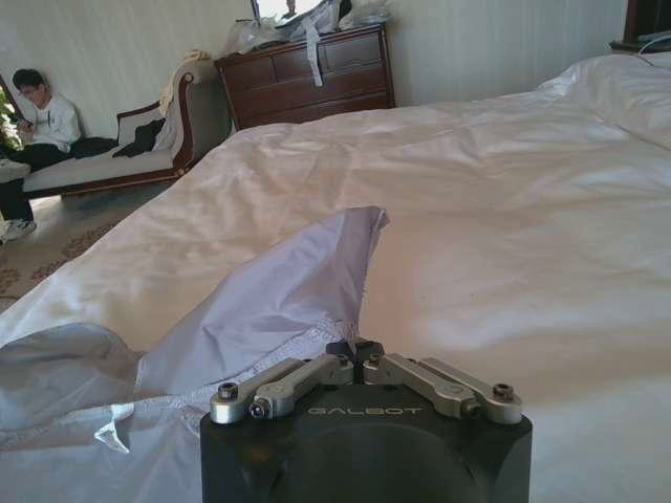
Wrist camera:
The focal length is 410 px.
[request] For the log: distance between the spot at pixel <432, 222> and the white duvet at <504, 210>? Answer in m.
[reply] 0.104 metres.
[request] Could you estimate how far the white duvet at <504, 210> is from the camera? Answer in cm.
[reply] 58.5 centimetres.
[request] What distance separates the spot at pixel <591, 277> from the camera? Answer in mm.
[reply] 415 millimetres.
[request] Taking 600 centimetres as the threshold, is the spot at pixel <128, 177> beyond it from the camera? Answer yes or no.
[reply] No.
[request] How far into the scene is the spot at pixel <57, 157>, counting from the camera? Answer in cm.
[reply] 346.1 centimetres.
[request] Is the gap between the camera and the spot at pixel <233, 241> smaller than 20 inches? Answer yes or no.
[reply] No.
